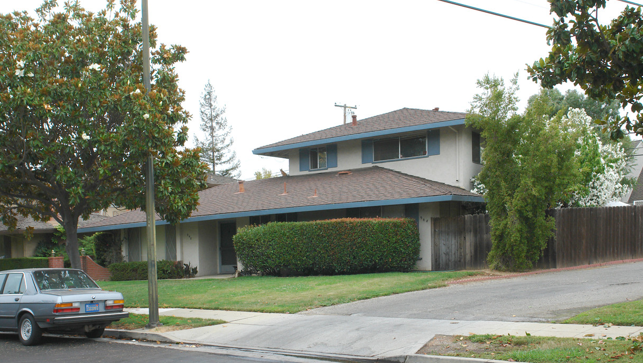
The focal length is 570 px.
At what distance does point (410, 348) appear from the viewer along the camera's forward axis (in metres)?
8.57

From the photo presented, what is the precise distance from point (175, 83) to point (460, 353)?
423 inches

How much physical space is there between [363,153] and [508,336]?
16688 millimetres

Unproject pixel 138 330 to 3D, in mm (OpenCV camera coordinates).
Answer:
(-3751, 3051, 11716)

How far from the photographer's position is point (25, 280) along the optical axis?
1149 centimetres

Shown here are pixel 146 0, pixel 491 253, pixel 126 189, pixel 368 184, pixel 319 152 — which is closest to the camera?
pixel 146 0

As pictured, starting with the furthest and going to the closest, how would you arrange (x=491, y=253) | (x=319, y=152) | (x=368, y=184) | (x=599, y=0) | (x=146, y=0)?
(x=319, y=152)
(x=368, y=184)
(x=491, y=253)
(x=146, y=0)
(x=599, y=0)

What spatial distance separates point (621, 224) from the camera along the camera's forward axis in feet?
68.8

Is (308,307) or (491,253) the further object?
(491,253)

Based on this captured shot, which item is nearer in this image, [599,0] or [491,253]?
[599,0]

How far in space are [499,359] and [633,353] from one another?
1.56 metres

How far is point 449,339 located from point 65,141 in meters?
9.88

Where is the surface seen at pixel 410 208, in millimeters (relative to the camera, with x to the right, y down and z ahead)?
(3257, 986, 20882)

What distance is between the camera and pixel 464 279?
54.2 feet

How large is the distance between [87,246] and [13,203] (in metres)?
17.2

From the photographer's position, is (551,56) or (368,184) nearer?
(551,56)

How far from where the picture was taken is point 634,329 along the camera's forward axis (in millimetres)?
8478

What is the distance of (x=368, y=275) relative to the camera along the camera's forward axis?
18.7m

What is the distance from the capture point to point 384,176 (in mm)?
22646

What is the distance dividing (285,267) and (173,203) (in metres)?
8.07

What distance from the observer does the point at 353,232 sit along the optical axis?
64.4 feet

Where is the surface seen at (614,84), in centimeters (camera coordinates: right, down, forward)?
(405, -134, 791)

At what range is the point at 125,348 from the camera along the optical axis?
10.4 metres
